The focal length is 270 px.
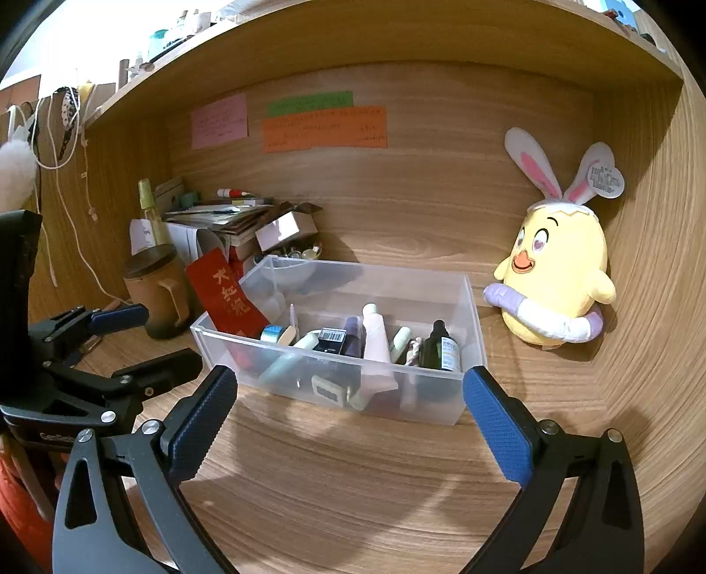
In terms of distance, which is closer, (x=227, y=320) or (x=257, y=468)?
(x=257, y=468)

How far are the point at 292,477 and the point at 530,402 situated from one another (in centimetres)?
23.9

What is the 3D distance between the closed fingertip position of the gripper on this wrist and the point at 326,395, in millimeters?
115

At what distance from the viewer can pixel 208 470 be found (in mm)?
175

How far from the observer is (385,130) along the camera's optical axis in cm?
33.8

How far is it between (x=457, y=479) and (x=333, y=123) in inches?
17.99

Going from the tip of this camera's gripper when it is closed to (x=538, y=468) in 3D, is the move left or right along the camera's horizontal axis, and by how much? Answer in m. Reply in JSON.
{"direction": "right", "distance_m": 0.050}

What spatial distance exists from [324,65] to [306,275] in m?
0.31

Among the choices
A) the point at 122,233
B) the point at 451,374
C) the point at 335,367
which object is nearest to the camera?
the point at 451,374

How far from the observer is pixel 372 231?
1.387 feet

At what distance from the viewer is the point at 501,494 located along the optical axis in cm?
14.6

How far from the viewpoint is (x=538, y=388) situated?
0.23 m

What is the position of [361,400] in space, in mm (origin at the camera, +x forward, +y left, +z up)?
(221, -11, -92)

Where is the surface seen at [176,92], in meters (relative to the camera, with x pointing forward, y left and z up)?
(0.287, 0.281, 0.328)

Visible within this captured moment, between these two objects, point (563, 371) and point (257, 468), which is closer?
point (257, 468)

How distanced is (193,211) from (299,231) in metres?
0.19

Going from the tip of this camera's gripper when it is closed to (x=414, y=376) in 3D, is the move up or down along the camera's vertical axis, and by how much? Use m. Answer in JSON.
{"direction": "down", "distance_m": 0.024}

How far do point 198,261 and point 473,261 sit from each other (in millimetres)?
378

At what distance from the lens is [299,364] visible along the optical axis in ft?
0.69

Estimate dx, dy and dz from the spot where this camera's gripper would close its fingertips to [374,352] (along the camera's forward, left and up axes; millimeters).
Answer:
(135, -25, -22)

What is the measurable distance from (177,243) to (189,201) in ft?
0.55

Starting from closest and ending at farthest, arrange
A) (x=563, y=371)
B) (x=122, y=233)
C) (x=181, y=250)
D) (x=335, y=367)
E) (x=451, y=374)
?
(x=451, y=374) < (x=335, y=367) < (x=563, y=371) < (x=181, y=250) < (x=122, y=233)

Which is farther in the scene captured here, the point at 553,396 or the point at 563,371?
the point at 563,371

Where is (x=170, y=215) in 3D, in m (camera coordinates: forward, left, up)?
(0.400, 0.319, 0.140)

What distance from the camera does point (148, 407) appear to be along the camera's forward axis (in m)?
0.22

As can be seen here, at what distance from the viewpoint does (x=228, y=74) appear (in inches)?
10.43

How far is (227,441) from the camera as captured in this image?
204 millimetres
